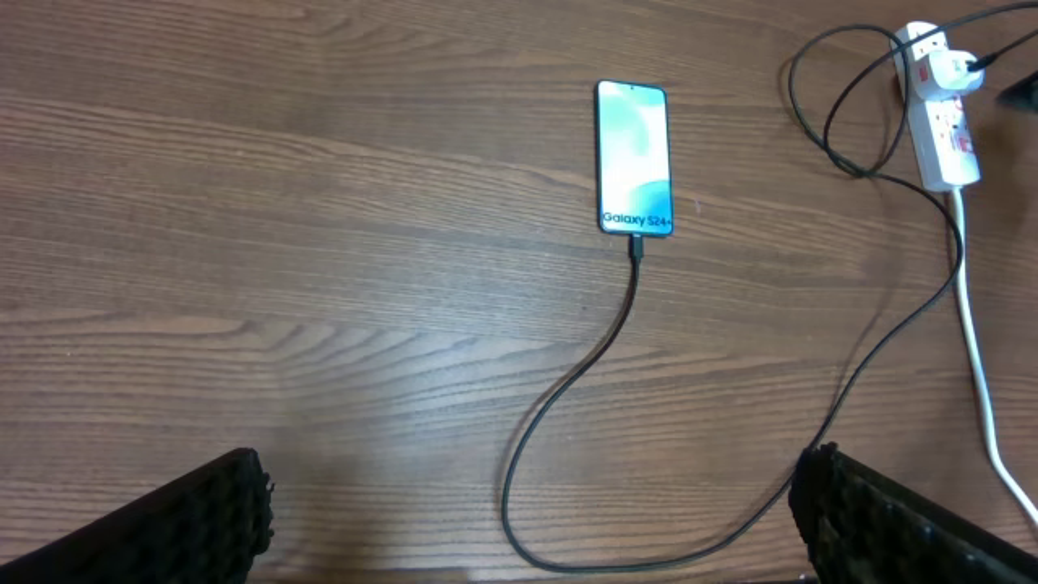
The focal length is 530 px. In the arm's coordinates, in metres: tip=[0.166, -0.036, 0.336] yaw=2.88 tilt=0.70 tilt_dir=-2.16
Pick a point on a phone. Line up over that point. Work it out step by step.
Phone: pixel (636, 200)
Going straight down, the gripper lands at: (402, 417)
Offset right in the picture ~ 0.208 m
Offset up in the picture ~ 0.204 m
Picture right, in the arm's axes = (cos(yaw), sin(yaw)) = (cos(2.88), sin(2.88)) = (-0.966, 0.259)
Picture up, in the arm's axes = (-sin(yaw), cos(yaw)) = (-0.259, -0.966)
Move = offset right * picture right + offset up * picture up = 0.208 * (-0.966, 0.259) + 0.204 * (-0.259, -0.966) = (-0.254, -0.143) m
New position = tip + move = (0.166, -0.036) + (-0.254, -0.143) = (-0.088, -0.179) m
Distance to move = sqrt((-0.254)**2 + (-0.143)**2) = 0.291 m
Already lined up (within 0.02 m)? 0.291 >= 0.02, so no
